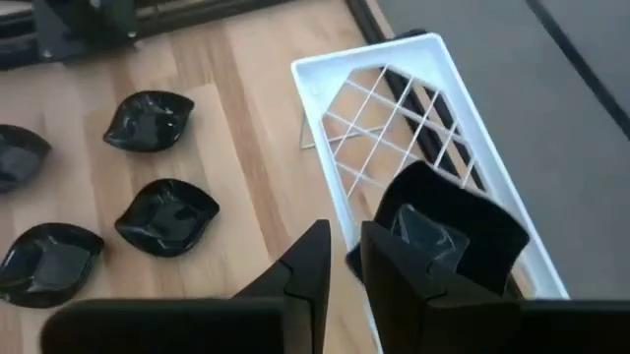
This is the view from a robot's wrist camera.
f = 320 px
> How far is the square plate at 448,231 displaced sideways from the gripper fingers?
0.070 meters to the right
> How much approach distance remains between the fingertips and the square plate at 448,231?
0.080 meters
